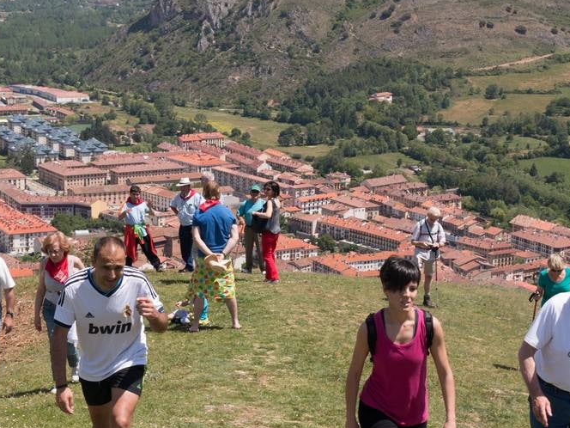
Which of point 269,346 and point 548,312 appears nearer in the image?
point 548,312

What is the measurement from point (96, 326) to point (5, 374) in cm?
781

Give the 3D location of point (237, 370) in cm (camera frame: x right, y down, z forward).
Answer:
(-66, 218, 1413)

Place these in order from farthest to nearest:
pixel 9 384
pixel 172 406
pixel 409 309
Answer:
pixel 9 384
pixel 172 406
pixel 409 309

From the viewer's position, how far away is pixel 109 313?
8213mm

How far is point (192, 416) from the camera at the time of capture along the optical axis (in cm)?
1192

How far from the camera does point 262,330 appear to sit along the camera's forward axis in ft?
54.1

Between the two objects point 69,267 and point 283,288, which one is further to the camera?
point 283,288

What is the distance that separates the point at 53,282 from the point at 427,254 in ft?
27.1

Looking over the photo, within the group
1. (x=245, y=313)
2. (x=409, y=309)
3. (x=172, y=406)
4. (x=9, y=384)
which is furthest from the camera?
(x=245, y=313)

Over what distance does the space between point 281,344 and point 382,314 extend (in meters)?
8.30

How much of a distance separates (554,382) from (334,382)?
19.2ft

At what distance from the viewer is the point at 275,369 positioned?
47.1ft

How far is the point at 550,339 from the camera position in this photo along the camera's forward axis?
8.44m

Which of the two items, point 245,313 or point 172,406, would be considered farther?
point 245,313

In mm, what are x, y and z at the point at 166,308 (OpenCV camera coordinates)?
(-2140, 1698, 18391)

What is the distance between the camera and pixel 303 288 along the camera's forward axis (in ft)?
67.9

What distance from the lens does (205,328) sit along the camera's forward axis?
54.2ft

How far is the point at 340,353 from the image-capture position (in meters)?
15.6

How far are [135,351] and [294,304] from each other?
10232mm

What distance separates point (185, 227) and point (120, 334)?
32.7 feet

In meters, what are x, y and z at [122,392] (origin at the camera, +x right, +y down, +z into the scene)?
(-1.33, 1.46, 8.35)

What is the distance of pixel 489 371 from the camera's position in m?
16.5
